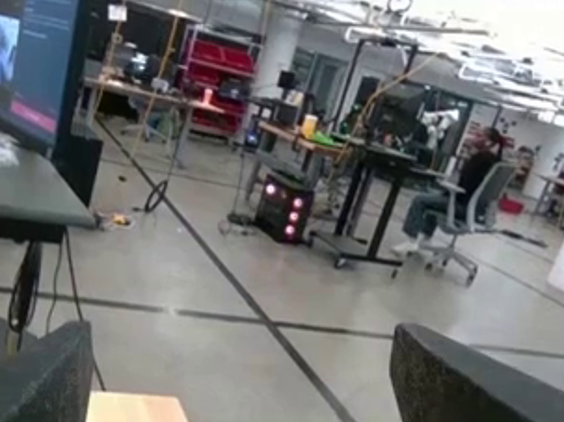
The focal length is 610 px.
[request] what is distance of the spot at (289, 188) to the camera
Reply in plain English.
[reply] Around 498 centimetres.
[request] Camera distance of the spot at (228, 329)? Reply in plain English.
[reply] The depth is 305 centimetres.
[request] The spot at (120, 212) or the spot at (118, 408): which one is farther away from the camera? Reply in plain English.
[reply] The spot at (120, 212) lies farther out.
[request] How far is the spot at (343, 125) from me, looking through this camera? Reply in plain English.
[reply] That's 502 centimetres.
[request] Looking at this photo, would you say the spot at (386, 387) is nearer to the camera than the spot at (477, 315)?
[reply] yep
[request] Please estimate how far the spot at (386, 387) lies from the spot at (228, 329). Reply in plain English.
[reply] approx 81 centimetres
